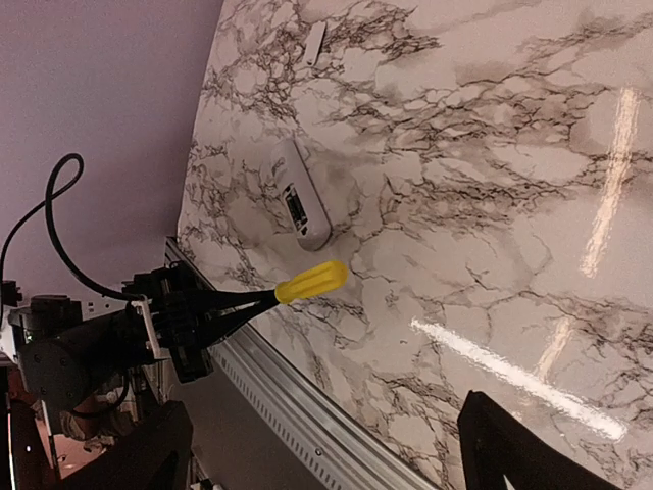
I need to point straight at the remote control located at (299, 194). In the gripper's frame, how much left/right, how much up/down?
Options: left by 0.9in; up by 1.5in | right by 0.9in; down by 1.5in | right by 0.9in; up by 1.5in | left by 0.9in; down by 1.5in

left by 0.9in; down by 1.5in

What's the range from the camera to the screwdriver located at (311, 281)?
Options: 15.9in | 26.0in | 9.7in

9.7in

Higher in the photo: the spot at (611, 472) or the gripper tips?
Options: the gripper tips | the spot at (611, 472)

the gripper tips

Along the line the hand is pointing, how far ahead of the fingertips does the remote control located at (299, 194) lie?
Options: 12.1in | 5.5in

12.1in

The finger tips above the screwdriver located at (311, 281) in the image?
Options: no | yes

no

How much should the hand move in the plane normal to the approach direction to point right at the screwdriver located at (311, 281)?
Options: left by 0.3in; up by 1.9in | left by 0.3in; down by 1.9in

left by 0.3in; down by 1.9in

